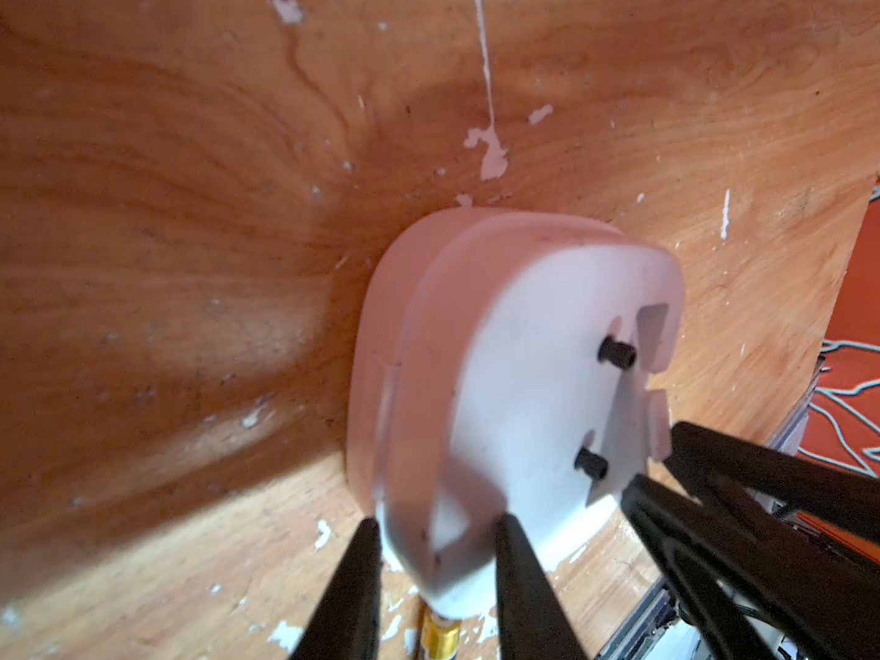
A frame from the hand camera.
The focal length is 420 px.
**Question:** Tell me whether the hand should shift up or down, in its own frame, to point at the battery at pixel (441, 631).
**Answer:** down

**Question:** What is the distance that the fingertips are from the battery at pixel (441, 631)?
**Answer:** roughly 77mm

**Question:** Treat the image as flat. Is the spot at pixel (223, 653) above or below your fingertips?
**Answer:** below

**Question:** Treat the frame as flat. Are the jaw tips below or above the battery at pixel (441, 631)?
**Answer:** above

